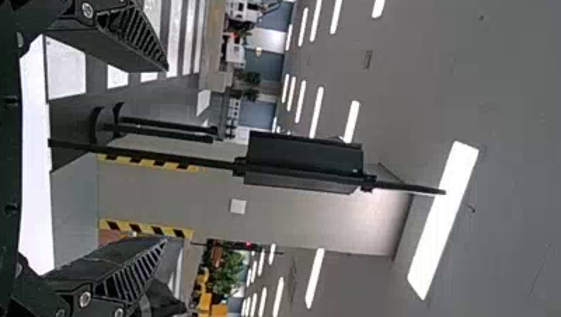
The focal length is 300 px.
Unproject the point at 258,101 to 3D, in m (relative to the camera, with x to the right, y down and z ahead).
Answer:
(-0.727, -1.905, 10.131)

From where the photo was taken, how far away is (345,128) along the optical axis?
4.838 m

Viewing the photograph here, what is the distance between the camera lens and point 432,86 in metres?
2.672

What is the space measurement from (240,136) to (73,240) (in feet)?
25.697

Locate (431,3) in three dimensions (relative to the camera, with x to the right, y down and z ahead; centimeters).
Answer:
(143.8, -148.2, 286.8)

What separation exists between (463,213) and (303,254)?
3.813 m

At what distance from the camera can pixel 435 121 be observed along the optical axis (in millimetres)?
2560

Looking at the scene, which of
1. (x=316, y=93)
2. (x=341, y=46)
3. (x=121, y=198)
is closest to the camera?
(x=121, y=198)

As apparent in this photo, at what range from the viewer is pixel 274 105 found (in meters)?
10.192

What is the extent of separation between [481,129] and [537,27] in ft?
2.127

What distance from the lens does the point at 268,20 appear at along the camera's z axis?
9.642 metres

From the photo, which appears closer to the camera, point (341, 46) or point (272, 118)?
point (341, 46)

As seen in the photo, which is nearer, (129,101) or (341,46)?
(129,101)

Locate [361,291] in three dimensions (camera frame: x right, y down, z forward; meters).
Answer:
(0.917, 1.509, 3.467)

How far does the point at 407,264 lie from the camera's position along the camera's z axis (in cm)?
267.6

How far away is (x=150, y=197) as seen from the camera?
2518 millimetres

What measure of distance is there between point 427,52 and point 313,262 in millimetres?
3693

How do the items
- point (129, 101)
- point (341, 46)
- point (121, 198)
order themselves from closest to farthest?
point (121, 198) → point (129, 101) → point (341, 46)

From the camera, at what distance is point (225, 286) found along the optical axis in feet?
27.192

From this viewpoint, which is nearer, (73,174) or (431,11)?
(73,174)

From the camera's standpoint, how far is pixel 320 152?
6.061ft

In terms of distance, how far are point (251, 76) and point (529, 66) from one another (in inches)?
340.59

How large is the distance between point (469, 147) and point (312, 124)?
493.0cm
